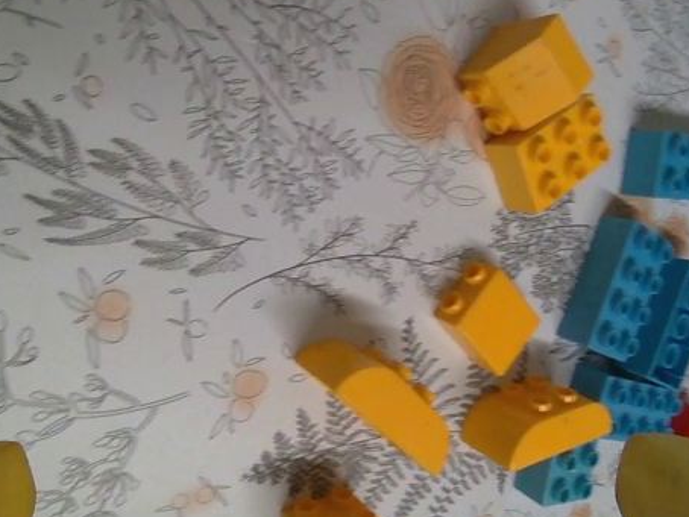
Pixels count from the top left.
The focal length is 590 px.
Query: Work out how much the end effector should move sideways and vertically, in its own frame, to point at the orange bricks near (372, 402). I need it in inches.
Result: 0.7 inches right; 2.5 inches down
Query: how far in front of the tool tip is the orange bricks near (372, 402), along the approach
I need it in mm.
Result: 90 millimeters
